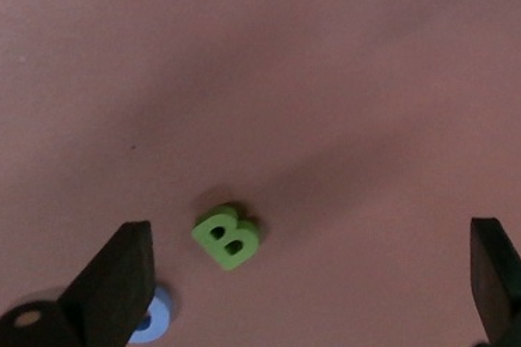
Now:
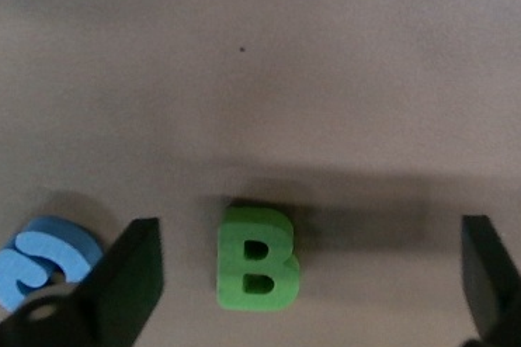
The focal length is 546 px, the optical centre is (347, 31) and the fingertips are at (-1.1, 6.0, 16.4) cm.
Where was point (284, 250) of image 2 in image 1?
[233, 226]
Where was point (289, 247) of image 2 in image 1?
[235, 220]
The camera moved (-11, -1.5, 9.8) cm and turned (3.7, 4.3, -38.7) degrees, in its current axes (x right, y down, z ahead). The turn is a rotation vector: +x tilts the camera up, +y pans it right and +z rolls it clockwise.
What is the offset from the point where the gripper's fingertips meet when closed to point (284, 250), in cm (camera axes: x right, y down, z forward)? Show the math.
Same point in image 1: (233, 226)
Lens distortion: small
Corrected for the turn = (233, 226) rotated by (-3.7, -4.3, 38.7) degrees = (76, 135)
Parallax in x = 76 − 284 = -208 px
Pixels from centre = 76 − 347 = -271 px
Depth = (focal length × move right − pixels from centre × move ahead) / parallax = (546 × (-11) − (-271) × 9.8) / (-208) = (-6006 − (-2655.8)) / (-208) = -3350.2 / (-208) = 16.1 cm
Right of the camera = (x − centre x) × depth / focal length = (284 − 347) × 16.1 / 546 = -1.9 cm
Down from the camera = (y − centre y) × depth / focal length = (250 − 31) × 16.1 / 546 = 6.5 cm
Offset = (right, down, depth) − fingertips = (-1.9, 6.5, 16.1) − (-1.1, 6.0, 16.4) = (-0.8, 0.5, -0.3) cm
Would closing now pinch that exact spot? yes
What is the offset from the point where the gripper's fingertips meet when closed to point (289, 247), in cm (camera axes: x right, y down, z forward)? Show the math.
Same point in image 1: (235, 220)
Lens distortion: small
Corrected for the turn = (235, 220) rotated by (-3.7, -4.3, 38.7) degrees = (81, 132)
Parallax in x = 81 − 289 = -208 px
Pixels from centre = 81 − 347 = -266 px
Depth = (focal length × move right − pixels from centre × move ahead) / parallax = (546 × (-11) − (-266) × 9.8) / (-208) = (-6006 − (-2606.8)) / (-208) = -3399.2 / (-208) = 16.3 cm
Right of the camera = (x − centre x) × depth / focal length = (289 − 347) × 16.3 / 546 = -1.7 cm
Down from the camera = (y − centre y) × depth / focal length = (247 − 31) × 16.3 / 546 = 6.4 cm
Offset = (right, down, depth) − fingertips = (-1.7, 6.4, 16.3) − (-1.1, 6.0, 16.4) = (-0.6, 0.4, -0.1) cm
Would closing now pinch that exact spot? yes
